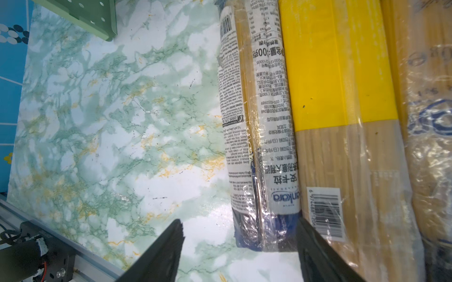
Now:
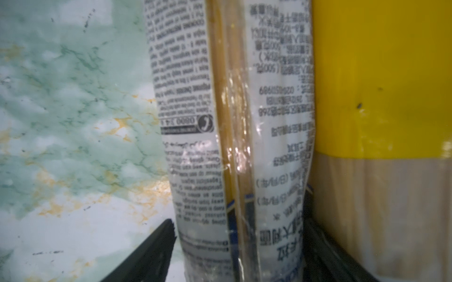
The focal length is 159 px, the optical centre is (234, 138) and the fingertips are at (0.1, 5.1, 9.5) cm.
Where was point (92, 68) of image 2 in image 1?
[191, 103]
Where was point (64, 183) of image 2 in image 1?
[172, 159]
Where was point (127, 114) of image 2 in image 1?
[204, 123]
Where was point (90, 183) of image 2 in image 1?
[184, 159]
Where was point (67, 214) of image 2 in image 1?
[171, 176]
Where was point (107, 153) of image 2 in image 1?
[193, 143]
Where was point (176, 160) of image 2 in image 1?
[229, 136]
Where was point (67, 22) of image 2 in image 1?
[183, 85]
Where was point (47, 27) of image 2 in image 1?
[175, 88]
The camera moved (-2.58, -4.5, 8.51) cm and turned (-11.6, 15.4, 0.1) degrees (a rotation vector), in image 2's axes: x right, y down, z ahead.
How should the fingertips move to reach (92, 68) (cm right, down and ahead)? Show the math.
Match in image 1: (191, 103)
Lens distortion: small
With the camera's turn undone = (191, 103) rotated by (11.6, -15.4, -0.1) degrees = (134, 60)
Parallax in x = 134 − 92 = 42 px
Pixels from centre = 134 − 234 = -100 px
Depth = (focal length × move right − pixels from centre × move ahead) ÷ parallax = (159 × (-2.58) − (-100) × 8.51) ÷ 42 = (-410.22 − (-851)) ÷ 42 = 440.78 ÷ 42 = 10.5 cm
Right of the camera ≈ -9.5 cm
Down from the camera ≈ -4.4 cm
From the fingertips = (right, down, depth) − fingertips = (-9.5, -4.4, 10.5) − (0.1, 5.1, 9.5) = (-9.6, -9.5, 1.0) cm
If I closed now, would that point be between the fingertips? no
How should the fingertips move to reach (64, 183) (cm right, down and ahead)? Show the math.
Match in image 1: (172, 159)
Lens distortion: small
With the camera's turn undone = (172, 159) rotated by (11.6, -15.4, -0.1) degrees = (116, 127)
Parallax in y = 127 − 183 = -56 px
Pixels from centre = 127 − 138 = -11 px
Depth = (focal length × move down − pixels from centre × move ahead) ÷ parallax = (159 × (-4.5) − (-11) × 8.51) ÷ (-56) = (-715.5 − (-93.61)) ÷ (-56) = -621.89 ÷ (-56) = 11.1 cm
Right of the camera ≈ -12.0 cm
Down from the camera ≈ 3.0 cm
From the fingertips = (right, down, depth) − fingertips = (-12.0, 3.0, 11.1) − (0.1, 5.1, 9.5) = (-12.1, -2.1, 1.6) cm
If I closed now, would that point be between the fingertips? no
